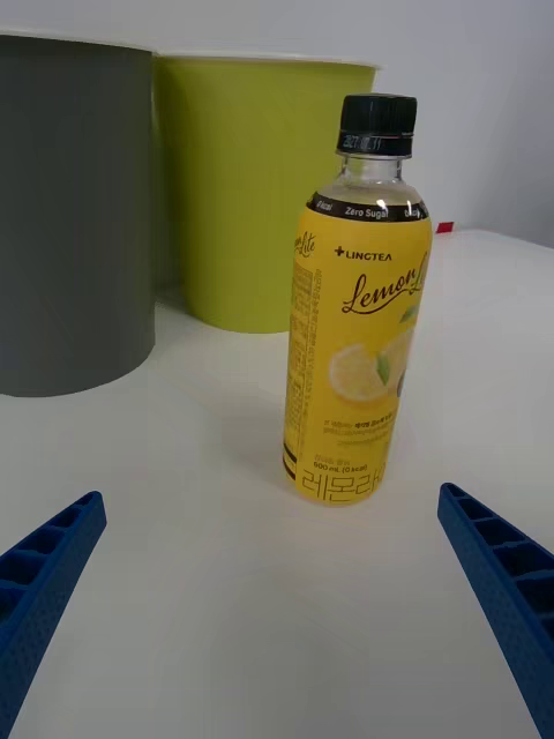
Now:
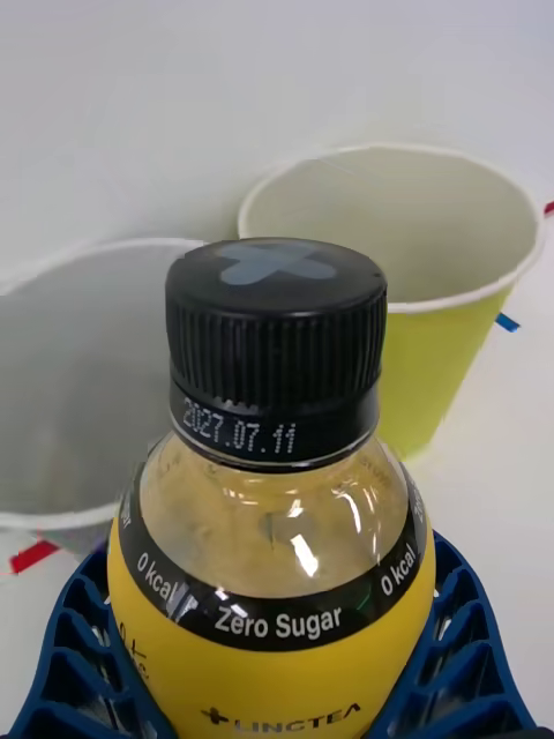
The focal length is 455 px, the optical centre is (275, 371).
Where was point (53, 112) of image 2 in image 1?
out of view
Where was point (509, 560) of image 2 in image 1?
hidden
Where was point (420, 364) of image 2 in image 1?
[281, 152]
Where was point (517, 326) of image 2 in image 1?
hidden
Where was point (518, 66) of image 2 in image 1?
[394, 67]
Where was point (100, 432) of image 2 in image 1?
out of view
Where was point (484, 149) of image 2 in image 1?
hidden
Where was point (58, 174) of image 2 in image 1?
out of view
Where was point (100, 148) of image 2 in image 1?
out of view
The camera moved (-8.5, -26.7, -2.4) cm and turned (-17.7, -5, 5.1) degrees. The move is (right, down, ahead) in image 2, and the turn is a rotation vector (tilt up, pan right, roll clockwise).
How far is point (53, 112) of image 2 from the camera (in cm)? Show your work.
Match in image 1: out of view, so can't triangulate
Estimated depth ≈ 26.3 cm
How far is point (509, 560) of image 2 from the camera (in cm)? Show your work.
Match in image 1: hidden, so can't triangulate
Estimated depth ≈ 37.4 cm
